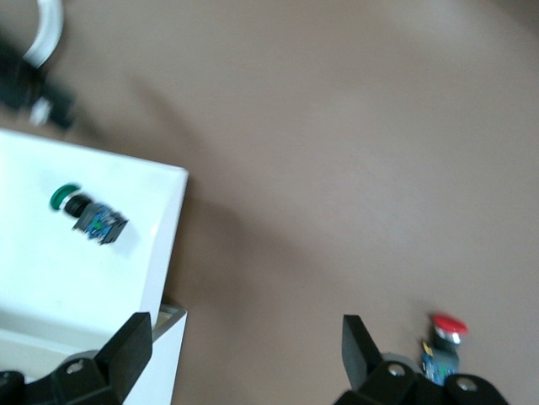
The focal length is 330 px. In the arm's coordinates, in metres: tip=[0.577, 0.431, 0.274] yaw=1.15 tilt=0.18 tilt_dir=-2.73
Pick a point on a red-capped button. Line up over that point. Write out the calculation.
Red-capped button: at (451, 325)
Where the gripper would land: (289, 249)
Offset right in the image ≈ 0.196 m
Offset up in the image ≈ -0.088 m
Image right, in the arm's axes = (cos(yaw), sin(yaw)) = (cos(1.15), sin(1.15)) = (0.408, 0.913)
Image up, in the arm's axes = (-sin(yaw), cos(yaw)) = (-0.913, 0.408)
Move = offset right × image right + offset up × image up = 0.196 × (0.408, 0.913) + (-0.088) × (-0.913, 0.408) = (0.160, 0.143) m
Goal = tip + move = (0.577, 0.431) + (0.160, 0.143) = (0.737, 0.574) m
Distance to move = √(0.160² + 0.143²) = 0.215 m
Already lined up (within 0.02 m)? 0.215 ≥ 0.02, so no
